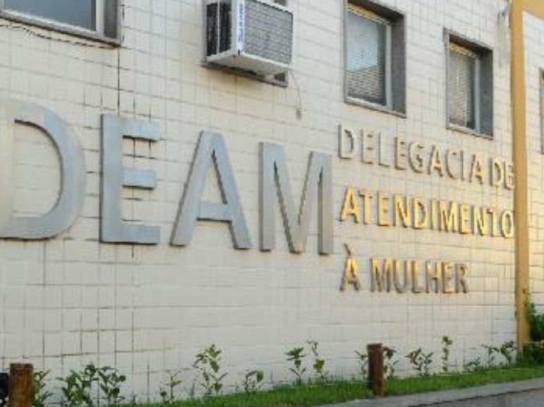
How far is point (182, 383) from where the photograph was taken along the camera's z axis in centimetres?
786

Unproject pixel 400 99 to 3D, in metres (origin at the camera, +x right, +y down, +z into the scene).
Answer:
(1.42, -1.15, 10.57)

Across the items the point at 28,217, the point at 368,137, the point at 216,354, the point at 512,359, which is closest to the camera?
the point at 28,217

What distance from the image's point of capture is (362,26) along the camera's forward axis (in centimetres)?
1041

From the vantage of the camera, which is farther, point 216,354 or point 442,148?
point 442,148

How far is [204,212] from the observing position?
26.5ft

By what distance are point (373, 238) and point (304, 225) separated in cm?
116

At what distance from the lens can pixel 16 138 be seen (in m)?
6.82

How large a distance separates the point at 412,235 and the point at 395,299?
77 centimetres

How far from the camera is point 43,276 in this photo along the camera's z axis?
693cm

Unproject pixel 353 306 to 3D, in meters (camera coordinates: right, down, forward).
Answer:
(0.81, 1.03, 9.57)

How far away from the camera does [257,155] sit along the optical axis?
28.4ft

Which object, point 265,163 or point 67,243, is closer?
point 67,243

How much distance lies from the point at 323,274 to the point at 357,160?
130 cm

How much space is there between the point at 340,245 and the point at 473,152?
288 centimetres

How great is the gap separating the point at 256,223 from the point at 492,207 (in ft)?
13.9

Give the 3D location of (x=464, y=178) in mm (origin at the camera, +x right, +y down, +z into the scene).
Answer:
(2272, -297, 11292)

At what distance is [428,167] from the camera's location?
1076 centimetres

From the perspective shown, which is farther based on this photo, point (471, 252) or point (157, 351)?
point (471, 252)

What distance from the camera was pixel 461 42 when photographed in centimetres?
1167

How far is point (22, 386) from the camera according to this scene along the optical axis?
5.88m

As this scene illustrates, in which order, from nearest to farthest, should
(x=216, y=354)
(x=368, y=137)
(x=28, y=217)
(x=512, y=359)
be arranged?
(x=28, y=217), (x=216, y=354), (x=368, y=137), (x=512, y=359)

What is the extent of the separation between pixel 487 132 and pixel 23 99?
263 inches
